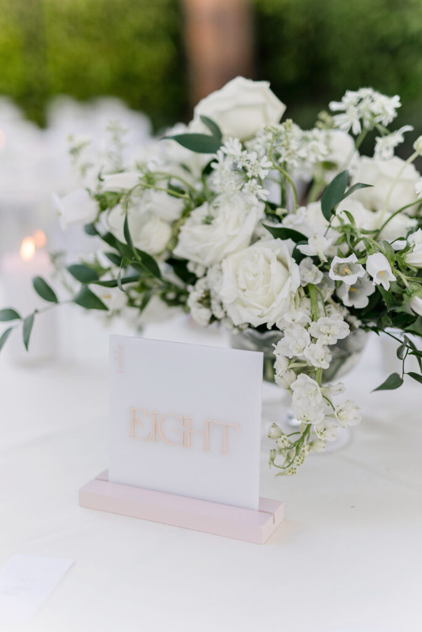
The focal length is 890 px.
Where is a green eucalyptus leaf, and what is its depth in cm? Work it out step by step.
Pixel: (197, 142)
Opposite edges: (164, 137), (220, 146)
Apparent size = √((220 − 164)² + (146 − 137)²) = 57 px
Physical size ≈ 4.9 cm
Distance from the camera = focal length × physical size / apparent size = 890 × 4.9 / 57 = 76.5 cm
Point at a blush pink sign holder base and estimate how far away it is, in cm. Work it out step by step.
Pixel: (183, 510)
Opposite edges: (79, 493), (278, 525)
Apparent size = √((278 − 79)² + (525 − 493)²) = 202 px
Physical size ≈ 16.2 cm
Distance from the camera = focal length × physical size / apparent size = 890 × 16.2 / 202 = 71.4 cm
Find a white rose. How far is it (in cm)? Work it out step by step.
Pixel: (241, 107)
Opposite edges: (194, 110), (284, 105)
Apparent size = √((284 − 194)² + (110 − 105)²) = 90 px
Physical size ≈ 8.1 cm
Distance from the camera = focal length × physical size / apparent size = 890 × 8.1 / 90 = 80.1 cm
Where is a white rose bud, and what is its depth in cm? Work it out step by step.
Pixel: (253, 286)
Opposite edges: (235, 324), (283, 241)
Apparent size = √((283 − 235)² + (324 − 241)²) = 96 px
Physical size ≈ 7.6 cm
Distance from the camera = focal length × physical size / apparent size = 890 × 7.6 / 96 = 70.5 cm
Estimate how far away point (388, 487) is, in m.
0.78
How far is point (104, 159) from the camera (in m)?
0.86
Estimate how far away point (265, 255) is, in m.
0.72
